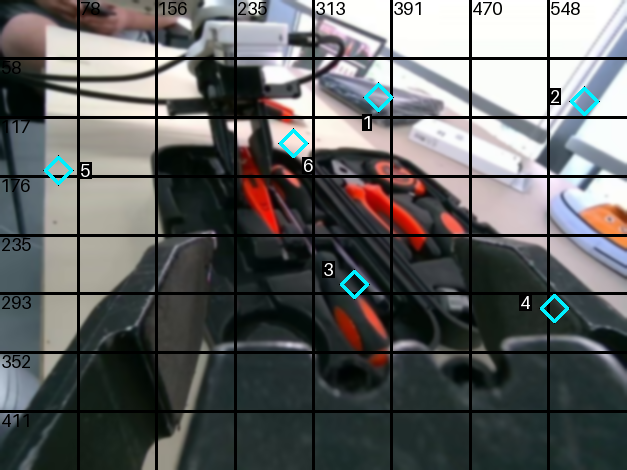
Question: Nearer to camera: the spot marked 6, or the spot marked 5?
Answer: The spot marked 5

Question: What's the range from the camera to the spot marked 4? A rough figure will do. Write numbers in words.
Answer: Six centimetres

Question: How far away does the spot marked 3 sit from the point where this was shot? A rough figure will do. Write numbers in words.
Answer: Twenty-seven centimetres

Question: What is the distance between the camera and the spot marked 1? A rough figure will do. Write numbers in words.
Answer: Sixty-six centimetres

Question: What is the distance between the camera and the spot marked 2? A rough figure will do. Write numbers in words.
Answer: Seventy-six centimetres

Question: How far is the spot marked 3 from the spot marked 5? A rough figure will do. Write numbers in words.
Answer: Twenty-four centimetres

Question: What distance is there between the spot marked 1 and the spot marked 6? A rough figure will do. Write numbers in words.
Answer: Twenty-six centimetres

